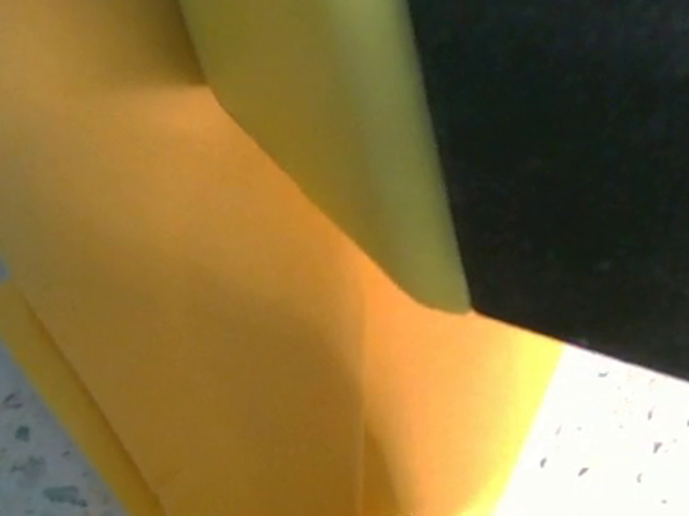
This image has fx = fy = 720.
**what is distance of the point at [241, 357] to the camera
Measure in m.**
roughly 0.083m

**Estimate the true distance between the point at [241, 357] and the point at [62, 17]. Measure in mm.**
roughly 39mm

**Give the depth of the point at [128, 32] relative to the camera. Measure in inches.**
roughly 2.8in

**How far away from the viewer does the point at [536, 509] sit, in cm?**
roughly 11.0cm

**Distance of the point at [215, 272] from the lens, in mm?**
roughly 80mm

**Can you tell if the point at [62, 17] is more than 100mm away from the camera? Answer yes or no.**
no

